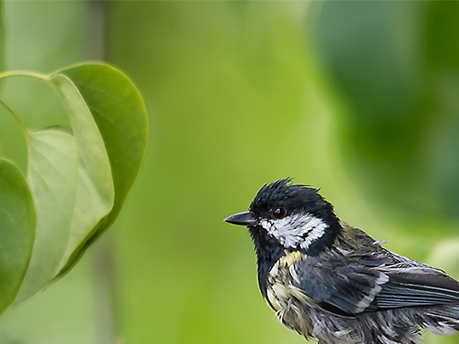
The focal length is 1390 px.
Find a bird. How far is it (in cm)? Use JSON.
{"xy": [362, 288], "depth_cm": 45.8}
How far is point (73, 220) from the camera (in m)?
0.457
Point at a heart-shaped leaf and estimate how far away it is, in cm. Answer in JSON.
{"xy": [111, 129], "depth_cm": 46.7}
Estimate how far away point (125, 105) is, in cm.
46.4
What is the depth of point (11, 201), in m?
0.444
